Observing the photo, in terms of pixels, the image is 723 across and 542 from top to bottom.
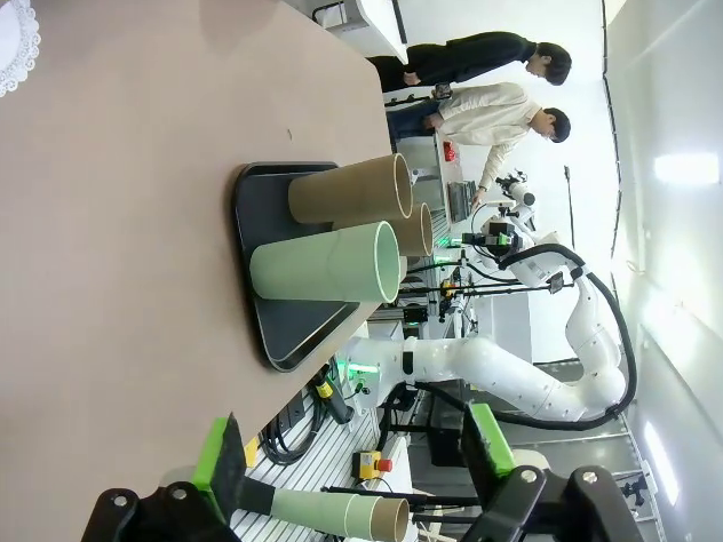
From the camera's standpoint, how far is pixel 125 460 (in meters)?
0.28

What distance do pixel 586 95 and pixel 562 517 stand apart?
3528 millimetres

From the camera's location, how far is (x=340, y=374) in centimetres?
100.0

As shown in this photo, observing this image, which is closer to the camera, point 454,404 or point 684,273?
point 454,404

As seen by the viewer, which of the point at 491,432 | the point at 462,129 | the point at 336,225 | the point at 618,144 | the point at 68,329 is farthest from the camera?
the point at 618,144

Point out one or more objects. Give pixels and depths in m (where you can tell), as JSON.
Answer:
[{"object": "tan cup", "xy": [350, 188], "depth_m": 0.516}, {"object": "coaster", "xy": [14, 42]}, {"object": "mint cup", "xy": [328, 262], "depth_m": 0.420}]

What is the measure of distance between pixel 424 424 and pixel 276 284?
3.04 meters

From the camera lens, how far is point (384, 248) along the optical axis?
471mm

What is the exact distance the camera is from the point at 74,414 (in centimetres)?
24.2

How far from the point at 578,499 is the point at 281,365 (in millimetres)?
454

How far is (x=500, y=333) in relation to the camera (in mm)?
2480

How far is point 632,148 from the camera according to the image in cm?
301.1

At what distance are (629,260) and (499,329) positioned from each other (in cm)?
215.7

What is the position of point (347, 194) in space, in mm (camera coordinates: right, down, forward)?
(-18, -97, 520)

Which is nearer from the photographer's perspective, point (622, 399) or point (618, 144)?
point (622, 399)

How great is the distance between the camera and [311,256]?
431mm

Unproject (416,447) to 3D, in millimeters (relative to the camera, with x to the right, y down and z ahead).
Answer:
(549, 1743, 3821)

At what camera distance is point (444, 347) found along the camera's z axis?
1012mm
